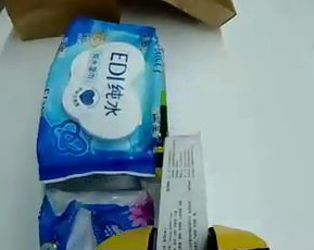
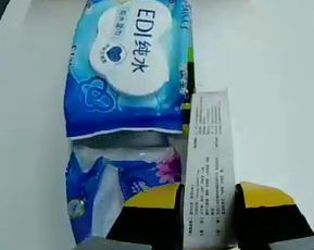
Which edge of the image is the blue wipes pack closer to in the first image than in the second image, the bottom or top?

Bottom.

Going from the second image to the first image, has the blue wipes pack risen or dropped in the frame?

Dropped.

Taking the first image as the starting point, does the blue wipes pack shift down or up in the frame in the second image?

Up.

